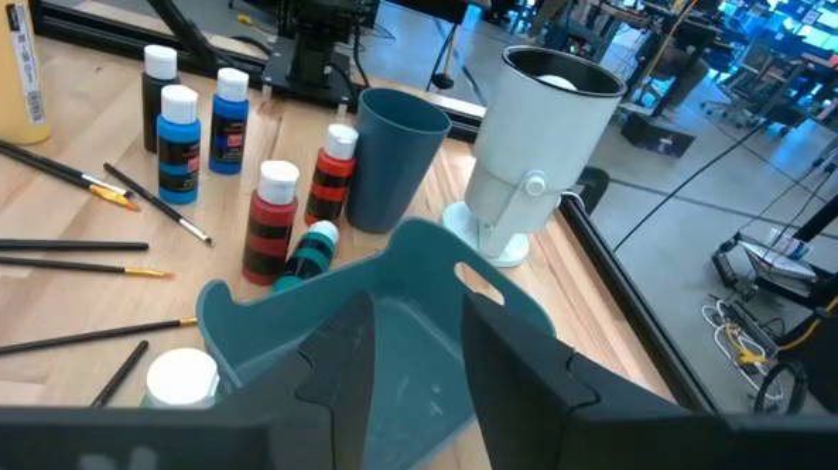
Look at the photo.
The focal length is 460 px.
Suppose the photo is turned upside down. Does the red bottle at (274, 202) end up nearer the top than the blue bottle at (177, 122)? Yes
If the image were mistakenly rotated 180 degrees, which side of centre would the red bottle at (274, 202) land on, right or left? Right
